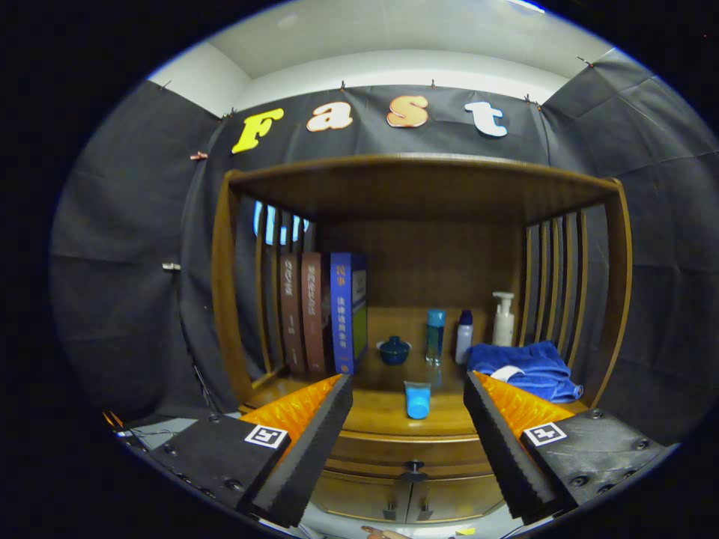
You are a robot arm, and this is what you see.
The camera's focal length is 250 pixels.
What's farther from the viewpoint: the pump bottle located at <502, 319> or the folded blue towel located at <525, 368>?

The pump bottle

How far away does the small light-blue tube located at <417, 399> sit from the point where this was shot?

32.2 cm

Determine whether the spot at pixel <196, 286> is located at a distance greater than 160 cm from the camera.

No

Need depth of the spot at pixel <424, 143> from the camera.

95.9 cm

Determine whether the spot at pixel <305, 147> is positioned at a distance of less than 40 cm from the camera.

No

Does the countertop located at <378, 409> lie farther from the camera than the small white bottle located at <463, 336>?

No

